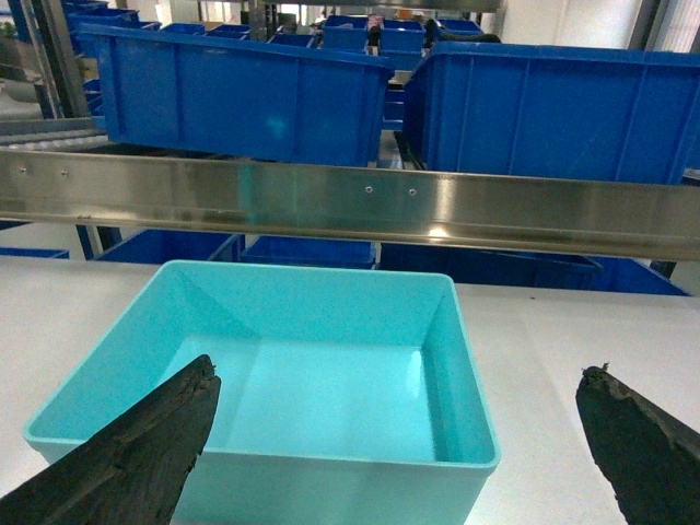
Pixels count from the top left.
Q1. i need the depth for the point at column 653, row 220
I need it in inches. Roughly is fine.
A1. Its depth is about 22 in.

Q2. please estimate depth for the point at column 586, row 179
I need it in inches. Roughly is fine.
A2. 21 in or so.

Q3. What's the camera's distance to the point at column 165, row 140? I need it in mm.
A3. 703 mm from the camera.

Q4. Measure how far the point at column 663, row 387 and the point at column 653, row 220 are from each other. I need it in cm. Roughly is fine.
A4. Roughly 21 cm.

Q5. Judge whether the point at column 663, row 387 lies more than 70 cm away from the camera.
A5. Nope.

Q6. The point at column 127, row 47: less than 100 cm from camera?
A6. Yep.

